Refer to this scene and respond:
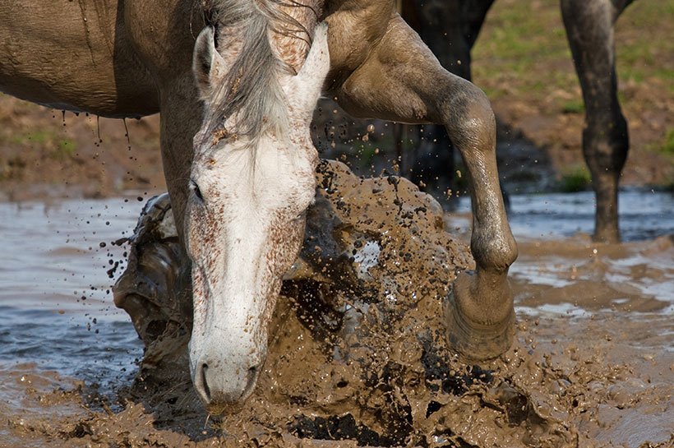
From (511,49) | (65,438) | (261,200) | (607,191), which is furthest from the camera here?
(511,49)

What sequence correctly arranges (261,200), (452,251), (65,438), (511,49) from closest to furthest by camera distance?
(261,200)
(65,438)
(452,251)
(511,49)

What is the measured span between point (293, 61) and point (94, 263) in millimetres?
7170

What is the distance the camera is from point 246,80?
6.38m

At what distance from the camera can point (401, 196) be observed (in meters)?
9.85

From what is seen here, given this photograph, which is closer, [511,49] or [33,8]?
[33,8]

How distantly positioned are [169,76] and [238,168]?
179 centimetres

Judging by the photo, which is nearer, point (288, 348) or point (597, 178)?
point (288, 348)

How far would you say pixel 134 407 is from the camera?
322 inches

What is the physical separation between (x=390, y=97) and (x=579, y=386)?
1259 mm

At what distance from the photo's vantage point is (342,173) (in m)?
10.2

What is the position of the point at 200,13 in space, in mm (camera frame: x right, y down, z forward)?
(-444, -683, 7414)

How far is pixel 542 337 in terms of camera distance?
10453mm

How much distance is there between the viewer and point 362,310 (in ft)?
29.5

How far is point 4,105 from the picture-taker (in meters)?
20.3

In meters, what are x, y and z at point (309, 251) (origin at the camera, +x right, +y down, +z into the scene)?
(-0.11, 0.11, 9.23)

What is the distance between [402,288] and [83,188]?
30.5ft

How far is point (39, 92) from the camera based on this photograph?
9.27m

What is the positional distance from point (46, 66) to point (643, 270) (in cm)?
500

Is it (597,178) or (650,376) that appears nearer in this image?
(650,376)

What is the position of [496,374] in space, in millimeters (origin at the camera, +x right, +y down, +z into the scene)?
(551, 521, 7918)

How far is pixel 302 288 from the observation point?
9.15 m

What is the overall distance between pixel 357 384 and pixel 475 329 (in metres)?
0.99
